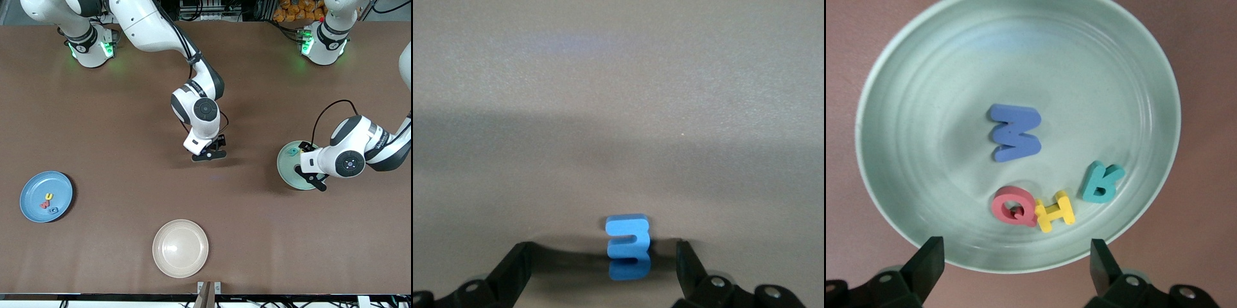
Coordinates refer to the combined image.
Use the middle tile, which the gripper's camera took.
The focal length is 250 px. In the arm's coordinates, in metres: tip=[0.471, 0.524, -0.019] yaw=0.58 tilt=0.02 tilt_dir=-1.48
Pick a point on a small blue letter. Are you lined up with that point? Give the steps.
Small blue letter: at (629, 239)
Where the gripper would land: (603, 245)
Error right in the picture ≈ 0.017 m
Error up in the picture ≈ 0.013 m
Picture right, in the arm's axes = (cos(yaw), sin(yaw)) = (cos(0.58), sin(0.58)) = (0.836, 0.548)
Picture up, in the arm's axes = (-sin(yaw), cos(yaw)) = (-0.548, 0.836)
Move = error right * picture right + error up * picture up = 0.017 * (0.836, 0.548) + 0.013 * (-0.548, 0.836) = (0.007, 0.020) m
Goal = tip + move = (0.471, 0.524) + (0.007, 0.020) = (0.478, 0.544) m
Length of the move = sqrt(0.007^2 + 0.020^2) = 0.021 m
Lined up (within 0.02 m)? 0.021 >= 0.02, so no
